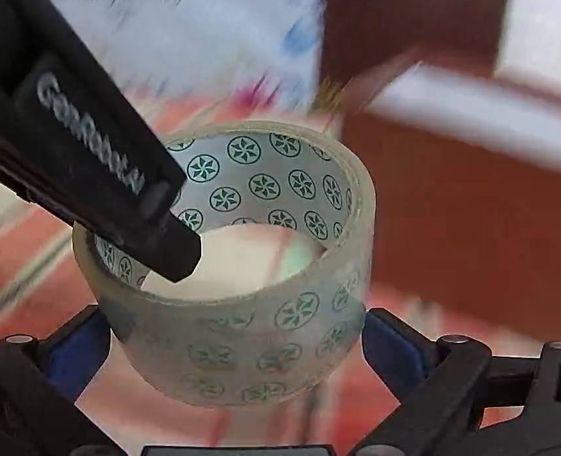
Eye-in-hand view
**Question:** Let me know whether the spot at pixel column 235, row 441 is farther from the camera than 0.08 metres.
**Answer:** Yes.

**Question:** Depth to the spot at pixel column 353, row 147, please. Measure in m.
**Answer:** About 0.232 metres from the camera.

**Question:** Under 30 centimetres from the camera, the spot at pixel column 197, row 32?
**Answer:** No.

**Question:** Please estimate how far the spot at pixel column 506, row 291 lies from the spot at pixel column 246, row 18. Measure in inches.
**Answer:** Roughly 16.3 inches.

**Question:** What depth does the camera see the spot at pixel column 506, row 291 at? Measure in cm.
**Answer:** Roughly 22.4 centimetres.

